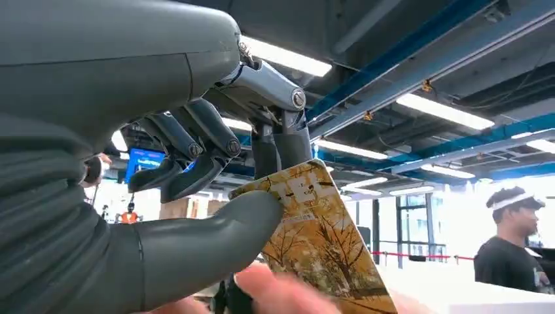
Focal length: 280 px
Q: Please report the distance between the lens and the spot at (521, 298).
A: 29.5 centimetres or so.
